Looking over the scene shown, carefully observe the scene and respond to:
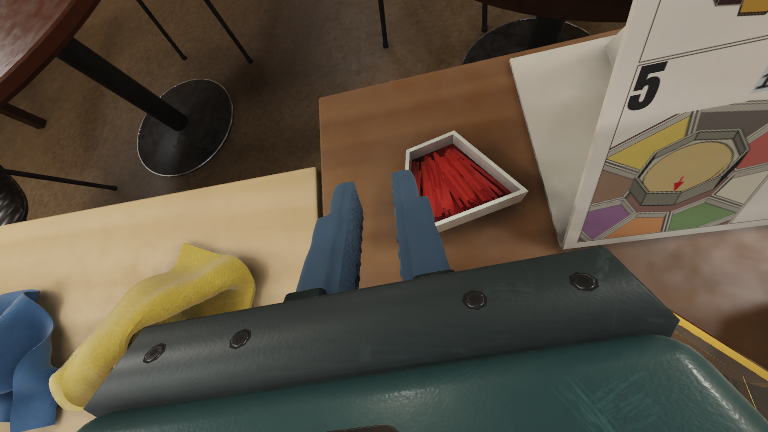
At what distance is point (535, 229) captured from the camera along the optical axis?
24.7 centimetres

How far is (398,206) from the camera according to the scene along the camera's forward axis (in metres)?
0.118

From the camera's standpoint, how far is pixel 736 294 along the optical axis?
208 mm

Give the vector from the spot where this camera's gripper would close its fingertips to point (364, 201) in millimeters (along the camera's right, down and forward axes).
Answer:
(-15, -2, 134)

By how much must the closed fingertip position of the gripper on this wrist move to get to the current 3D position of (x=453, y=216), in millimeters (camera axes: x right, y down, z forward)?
(58, 12, 78)

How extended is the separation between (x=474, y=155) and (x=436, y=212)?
0.057 meters

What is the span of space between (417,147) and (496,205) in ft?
0.266

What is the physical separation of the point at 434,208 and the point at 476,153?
0.185 ft

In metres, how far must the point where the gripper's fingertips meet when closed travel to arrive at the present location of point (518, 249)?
0.154

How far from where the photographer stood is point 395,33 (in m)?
1.352

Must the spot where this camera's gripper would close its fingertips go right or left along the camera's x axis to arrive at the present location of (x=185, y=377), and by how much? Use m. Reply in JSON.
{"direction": "left", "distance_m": 0.036}

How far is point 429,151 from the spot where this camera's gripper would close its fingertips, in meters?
0.128

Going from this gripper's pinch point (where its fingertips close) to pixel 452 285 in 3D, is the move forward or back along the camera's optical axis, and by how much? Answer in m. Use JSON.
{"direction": "back", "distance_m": 0.090}

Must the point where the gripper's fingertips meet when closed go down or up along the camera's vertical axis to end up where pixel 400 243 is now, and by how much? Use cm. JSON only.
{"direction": "down", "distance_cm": 2.1}

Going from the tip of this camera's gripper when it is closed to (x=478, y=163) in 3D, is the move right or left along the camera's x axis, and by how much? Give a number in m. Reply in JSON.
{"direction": "right", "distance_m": 0.085}

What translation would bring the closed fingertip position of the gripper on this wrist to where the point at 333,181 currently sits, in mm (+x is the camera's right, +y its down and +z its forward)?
(-48, -23, 146)

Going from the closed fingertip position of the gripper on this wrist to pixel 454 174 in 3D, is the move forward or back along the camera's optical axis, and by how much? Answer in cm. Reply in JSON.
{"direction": "forward", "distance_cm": 10.0}

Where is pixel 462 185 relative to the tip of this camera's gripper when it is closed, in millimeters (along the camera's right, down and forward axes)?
(70, -14, 96)

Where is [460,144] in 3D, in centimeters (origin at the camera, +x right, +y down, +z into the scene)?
(6.6, -6.1, 25.2)

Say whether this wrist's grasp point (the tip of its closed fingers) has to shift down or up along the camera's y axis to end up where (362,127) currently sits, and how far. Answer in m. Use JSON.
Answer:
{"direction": "up", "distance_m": 0.081}
